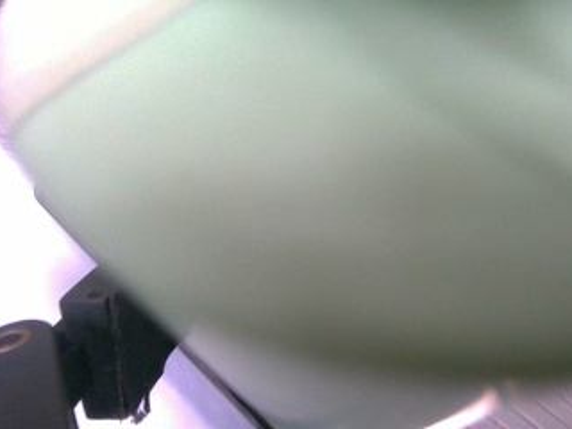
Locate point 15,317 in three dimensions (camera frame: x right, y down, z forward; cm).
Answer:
(-14.4, 5.5, 21.8)

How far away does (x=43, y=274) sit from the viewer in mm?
232

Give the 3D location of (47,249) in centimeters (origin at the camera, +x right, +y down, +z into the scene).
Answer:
(-14.1, 2.1, 24.1)

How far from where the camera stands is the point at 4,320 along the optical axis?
0.714 feet

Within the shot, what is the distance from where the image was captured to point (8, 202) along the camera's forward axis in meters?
0.262

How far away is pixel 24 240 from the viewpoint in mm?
245

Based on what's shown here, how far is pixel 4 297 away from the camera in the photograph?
22.5 centimetres

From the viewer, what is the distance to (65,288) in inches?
8.88

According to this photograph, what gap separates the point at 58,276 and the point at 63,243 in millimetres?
21

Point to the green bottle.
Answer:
[367, 195]

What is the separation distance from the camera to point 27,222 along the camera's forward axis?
0.252 metres

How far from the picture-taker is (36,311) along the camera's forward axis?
219 mm
